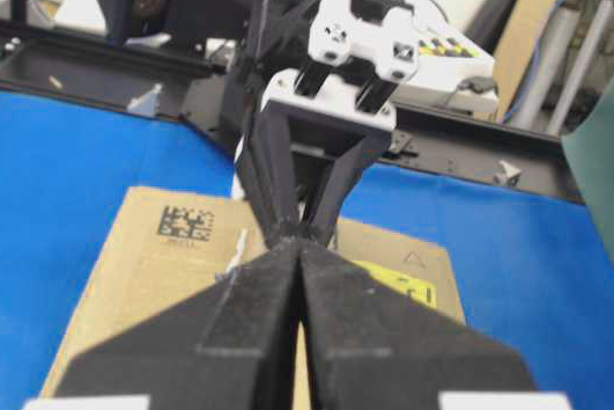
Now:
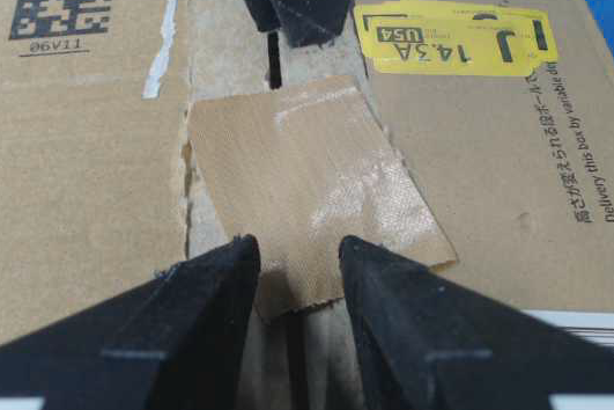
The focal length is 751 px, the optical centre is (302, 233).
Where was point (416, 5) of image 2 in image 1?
[369, 266]
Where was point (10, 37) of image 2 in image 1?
[157, 233]
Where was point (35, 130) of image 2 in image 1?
[168, 279]
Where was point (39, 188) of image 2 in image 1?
[169, 306]
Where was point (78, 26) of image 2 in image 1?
[193, 235]
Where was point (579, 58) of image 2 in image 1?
[447, 310]
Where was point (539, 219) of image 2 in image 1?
hidden
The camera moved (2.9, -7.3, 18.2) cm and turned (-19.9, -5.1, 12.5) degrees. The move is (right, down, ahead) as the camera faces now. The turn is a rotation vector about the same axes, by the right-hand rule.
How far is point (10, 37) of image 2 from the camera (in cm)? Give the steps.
Same point in image 1: (157, 233)
Lens distortion: small
With the camera's turn undone = (157, 233) rotated by (19.9, 5.1, -12.5) degrees = (194, -8)
Shift in x = 194 - 10 = 184 px
Pixels from centre = 194 - 302 = -108 px
Depth = (focal length * move right - pixels from centre * move ahead) / shift = (751 * 2.9 - (-108) * 18.2) / 184 = (2177.9 - (-1965.6)) / 184 = 4143.5 / 184 = 22.5 cm
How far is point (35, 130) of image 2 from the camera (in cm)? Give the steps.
Same point in image 1: (168, 279)
Lens distortion: small
With the camera's turn undone = (168, 279) rotated by (19.9, 5.1, -12.5) degrees = (217, 37)
Shift in x = 217 - 35 = 182 px
Pixels from centre = 217 - 302 = -85 px
Depth = (focal length * move right - pixels from centre * move ahead) / shift = (751 * 2.9 - (-85) * 18.2) / 182 = (2177.9 - (-1547)) / 182 = 3724.9 / 182 = 20.5 cm
